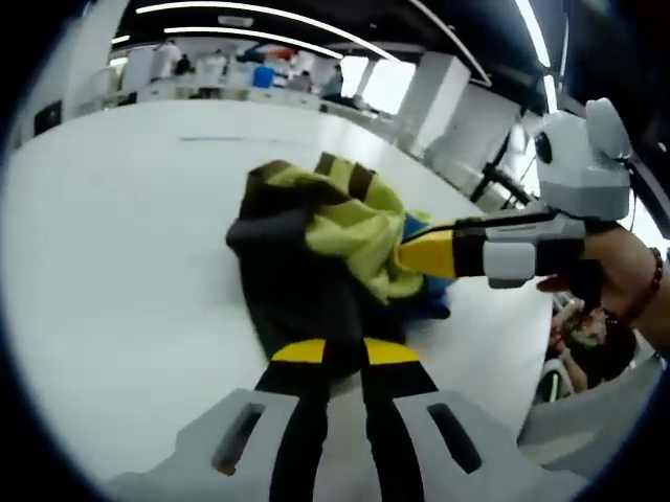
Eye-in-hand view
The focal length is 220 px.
> Please report the distance between the lens and the spot at [511, 241]. Report lengths in cm. Reply in plain English.
From the lens, the spot at [511, 241] is about 9.3 centimeters away.
> Which one is more in the foreground, the spot at [216, 387] or the spot at [304, 158]? Reply in plain English.
From the camera's viewpoint, the closer of the spot at [216, 387] and the spot at [304, 158] is the spot at [216, 387].
> closer to camera: the spot at [387, 225] or the spot at [292, 82]? Reply in plain English.
Comparing the spot at [387, 225] with the spot at [292, 82], the nearer to the camera is the spot at [387, 225].
> quick check: the spot at [324, 209] or the spot at [487, 154] closer to cam? Reply in plain English.
Between the spot at [324, 209] and the spot at [487, 154], the one closer to the camera is the spot at [324, 209].
> The spot at [387, 225] to the spot at [487, 154], how far in cm? Reply in plain English.
The estimated distance from the spot at [487, 154] to the spot at [387, 225] is 474.4 centimeters.
> For the log: distance between the spot at [324, 209] and the spot at [511, 241] in cm? Reply in plain English.
The Euclidean distance from the spot at [324, 209] to the spot at [511, 241] measures 11.7 centimeters.
